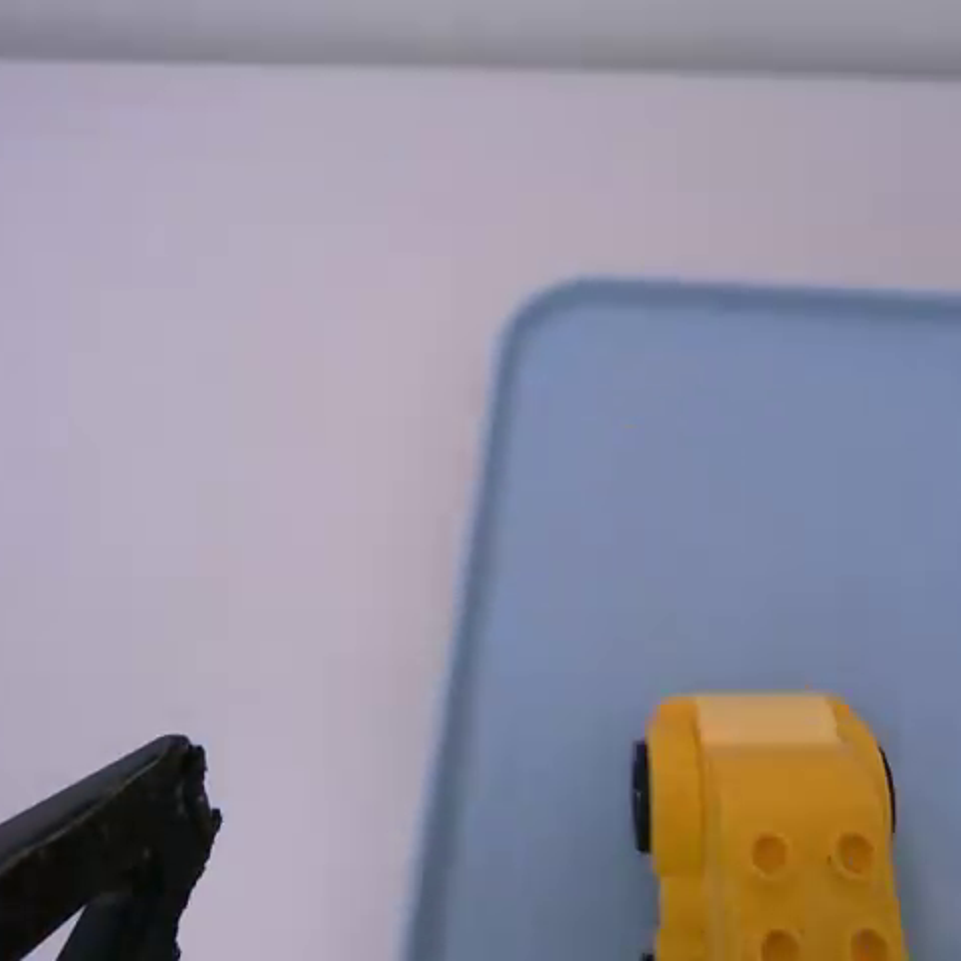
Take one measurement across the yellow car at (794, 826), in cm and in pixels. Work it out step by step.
Real span ~ 5.5 cm
Edges: (647, 826), (891, 826)
Span in the image = 891 - 647 = 244 px
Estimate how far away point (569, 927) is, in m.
0.197
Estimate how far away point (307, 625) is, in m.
0.238
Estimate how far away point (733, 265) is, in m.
0.302
